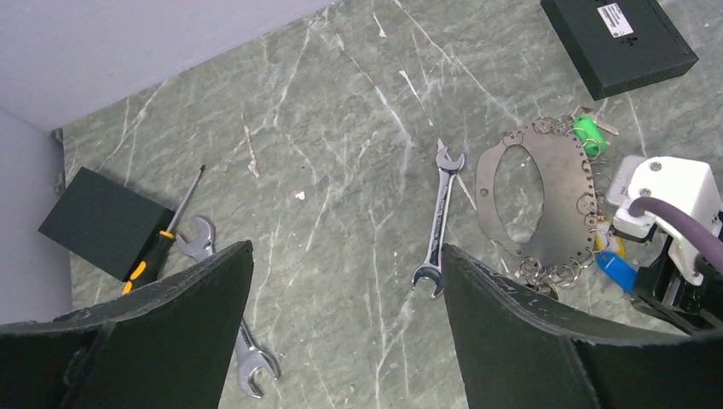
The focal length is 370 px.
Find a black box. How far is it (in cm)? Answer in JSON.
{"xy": [104, 221], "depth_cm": 46.1}
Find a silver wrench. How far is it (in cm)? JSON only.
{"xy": [428, 272], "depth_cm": 39.1}
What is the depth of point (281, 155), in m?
0.473
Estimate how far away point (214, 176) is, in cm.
48.3
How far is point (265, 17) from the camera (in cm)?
53.0
